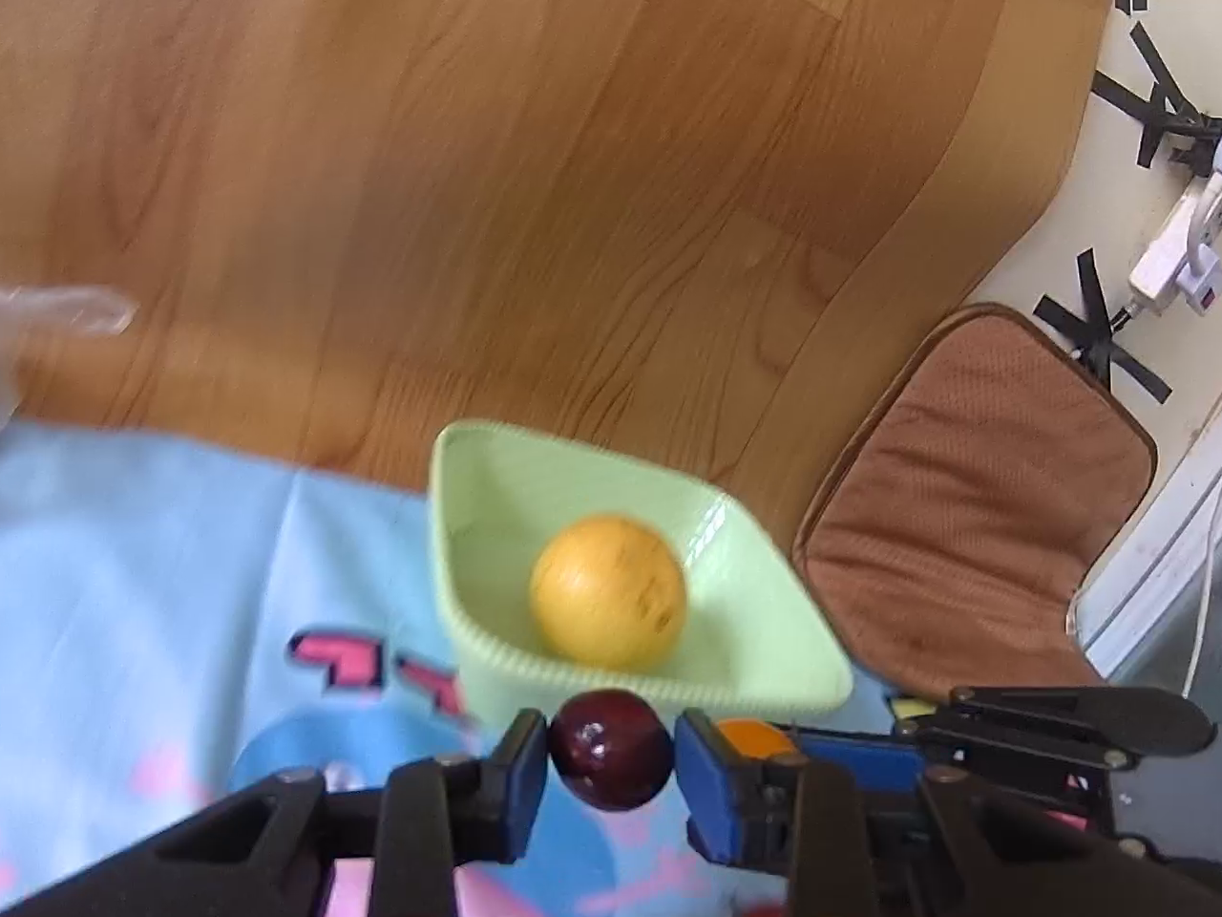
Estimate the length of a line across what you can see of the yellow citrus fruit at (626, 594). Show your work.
Real size ~ 6.3 cm
Edges: (531, 577), (687, 605)
Size in pixels = sqrt((687 - 531)**2 + (605 - 577)**2) = 158 px
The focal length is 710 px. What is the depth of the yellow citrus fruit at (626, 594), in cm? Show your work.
Depth = focal length * real size / size in pixels = 710 * 6.3 / 158 = 28.3 cm
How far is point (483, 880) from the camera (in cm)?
20.5
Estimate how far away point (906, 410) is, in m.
0.448
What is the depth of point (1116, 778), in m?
0.157
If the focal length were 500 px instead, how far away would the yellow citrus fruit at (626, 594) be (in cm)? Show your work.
Depth = focal length * real size / size in pixels = 500 * 6.3 / 158 = 19.9 cm
